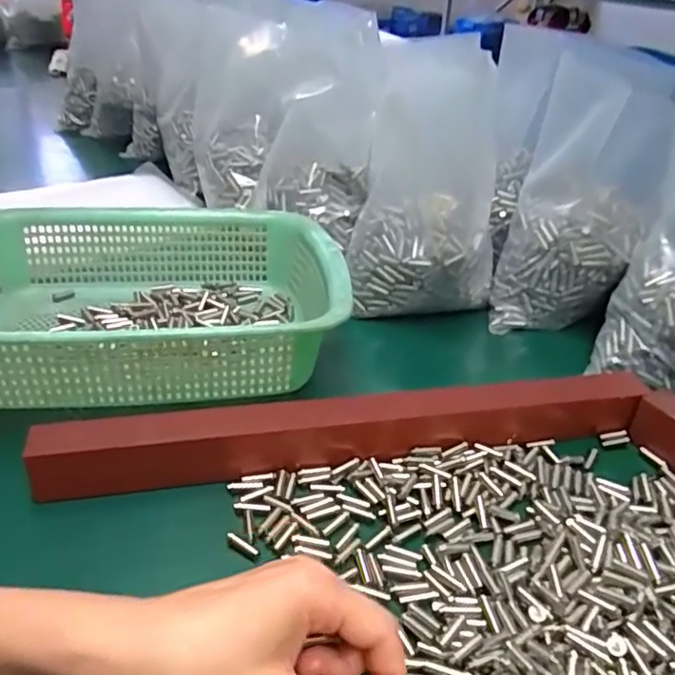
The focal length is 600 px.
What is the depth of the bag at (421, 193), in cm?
53.5
